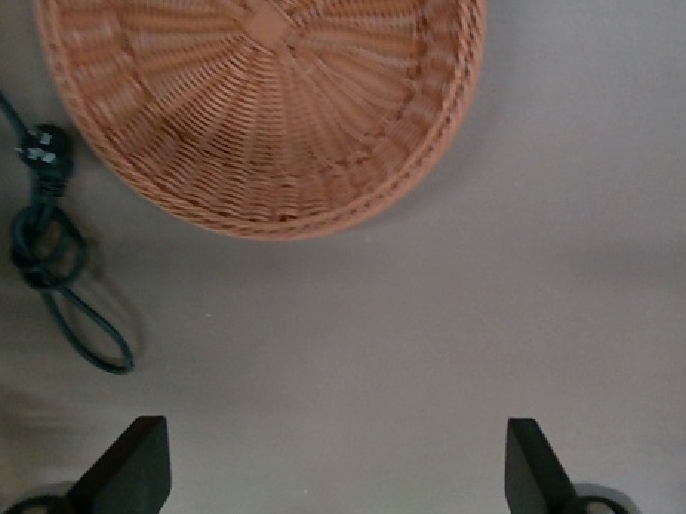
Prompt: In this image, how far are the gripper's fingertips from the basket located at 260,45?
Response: 13.1 in

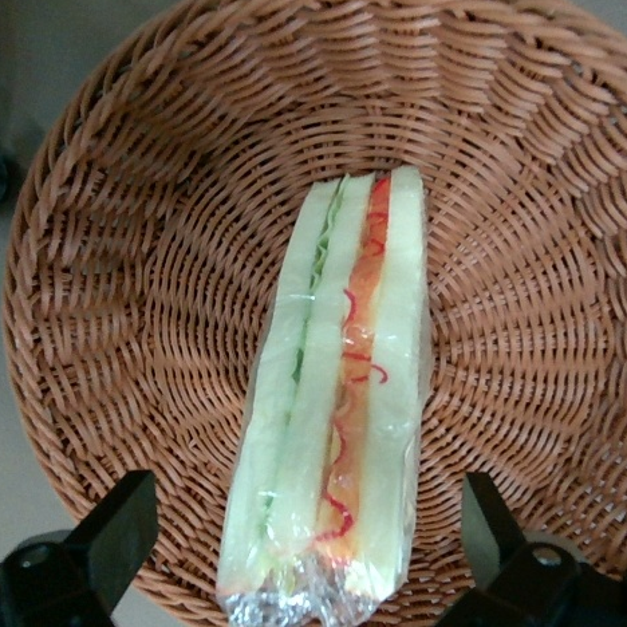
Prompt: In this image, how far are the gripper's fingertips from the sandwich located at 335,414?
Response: 1.0 in

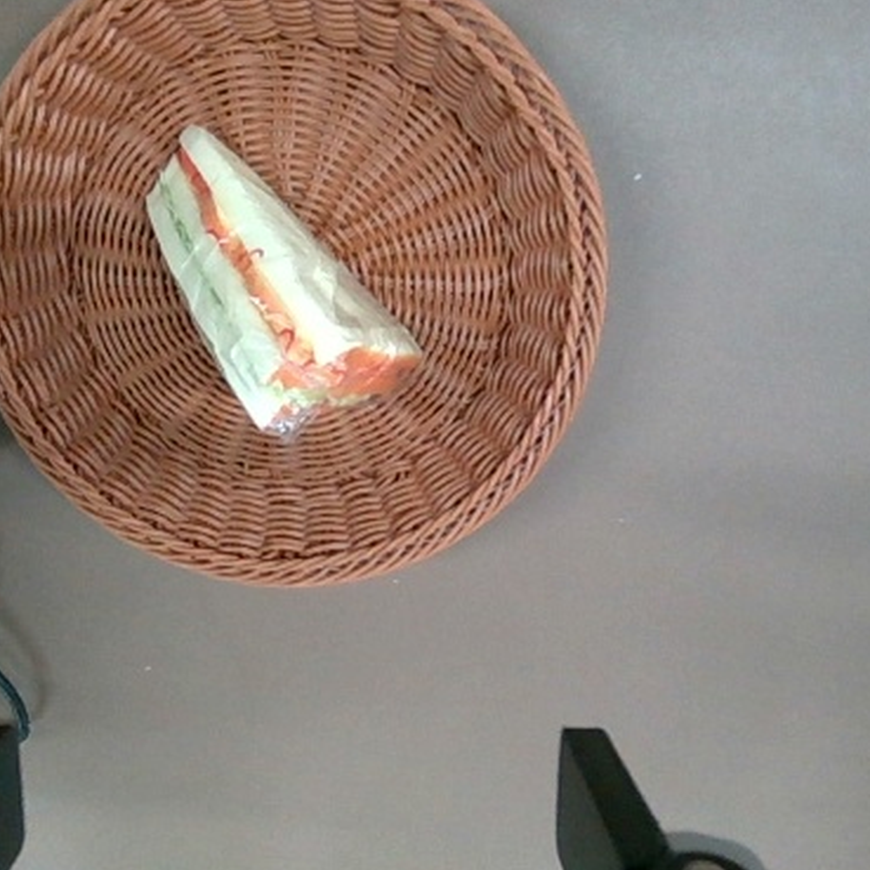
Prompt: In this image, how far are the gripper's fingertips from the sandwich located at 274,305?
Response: 8.9 in

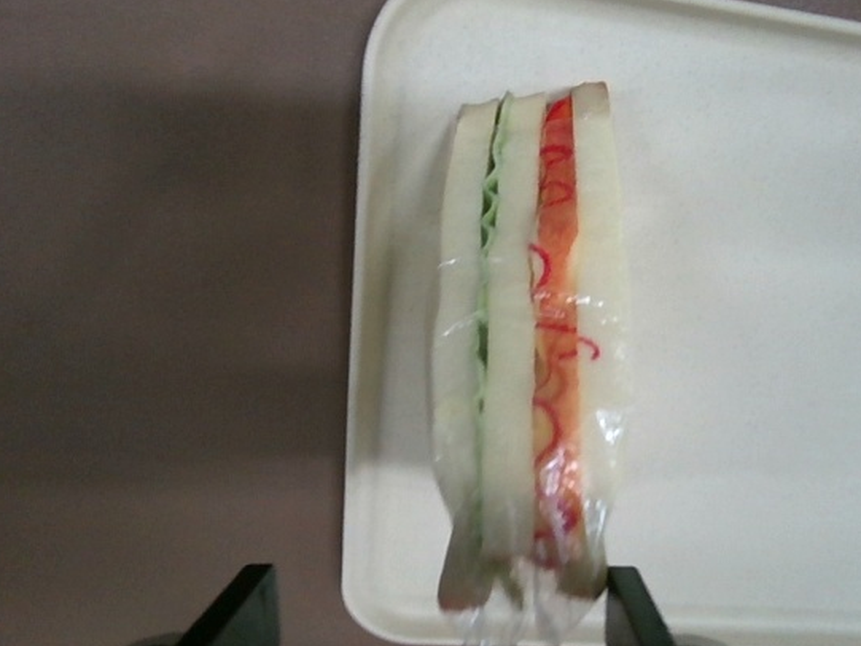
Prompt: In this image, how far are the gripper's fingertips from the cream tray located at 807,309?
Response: 6.7 in

